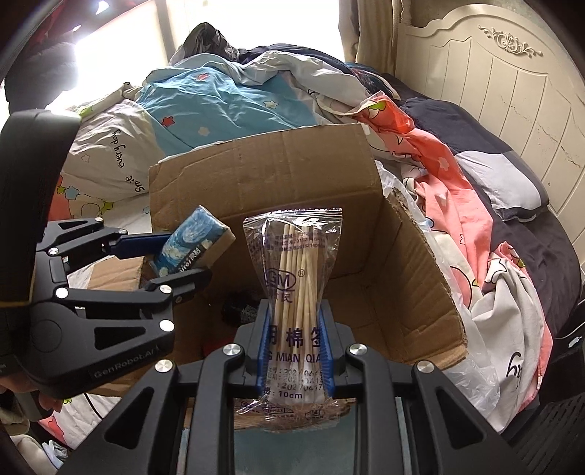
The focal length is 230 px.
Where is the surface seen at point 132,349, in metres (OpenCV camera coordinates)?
(-0.067, 0.042, 0.069)

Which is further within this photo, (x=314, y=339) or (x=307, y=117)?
(x=307, y=117)

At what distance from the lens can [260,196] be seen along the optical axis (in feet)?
0.642

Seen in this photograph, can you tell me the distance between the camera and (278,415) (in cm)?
11.1

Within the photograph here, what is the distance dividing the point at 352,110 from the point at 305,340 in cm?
47.9

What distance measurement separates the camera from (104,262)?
0.576 ft

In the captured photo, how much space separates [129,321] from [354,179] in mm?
203

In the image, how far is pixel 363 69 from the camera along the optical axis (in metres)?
0.744

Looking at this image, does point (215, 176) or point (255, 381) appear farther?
point (215, 176)

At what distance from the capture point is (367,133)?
0.414m

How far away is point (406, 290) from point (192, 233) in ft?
0.658

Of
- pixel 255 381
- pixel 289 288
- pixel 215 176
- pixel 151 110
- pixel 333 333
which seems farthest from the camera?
pixel 151 110

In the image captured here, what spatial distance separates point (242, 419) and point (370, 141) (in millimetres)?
498

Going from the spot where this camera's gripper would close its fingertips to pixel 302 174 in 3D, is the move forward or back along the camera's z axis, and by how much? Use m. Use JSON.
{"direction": "forward", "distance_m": 0.068}

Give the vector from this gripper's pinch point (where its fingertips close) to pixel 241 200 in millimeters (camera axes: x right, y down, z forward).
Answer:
(-47, -81, 66)

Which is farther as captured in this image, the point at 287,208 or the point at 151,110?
the point at 151,110

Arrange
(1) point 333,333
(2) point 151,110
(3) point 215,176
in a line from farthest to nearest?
(2) point 151,110, (3) point 215,176, (1) point 333,333

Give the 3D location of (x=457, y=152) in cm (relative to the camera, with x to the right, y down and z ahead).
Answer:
(47.9, -28.4, 47.8)

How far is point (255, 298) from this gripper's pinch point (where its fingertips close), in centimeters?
19.2

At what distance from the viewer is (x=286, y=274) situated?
0.387 ft

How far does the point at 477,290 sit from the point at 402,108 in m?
0.739

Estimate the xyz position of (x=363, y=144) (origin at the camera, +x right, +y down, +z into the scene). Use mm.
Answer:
(71, -106, 201)

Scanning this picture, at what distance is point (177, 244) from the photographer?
6.02 inches

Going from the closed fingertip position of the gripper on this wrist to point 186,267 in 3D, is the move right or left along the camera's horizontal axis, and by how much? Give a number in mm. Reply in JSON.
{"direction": "left", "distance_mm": 75}

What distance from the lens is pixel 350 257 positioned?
27.8cm

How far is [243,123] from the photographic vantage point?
0.425 m

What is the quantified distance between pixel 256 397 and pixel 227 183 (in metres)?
0.179
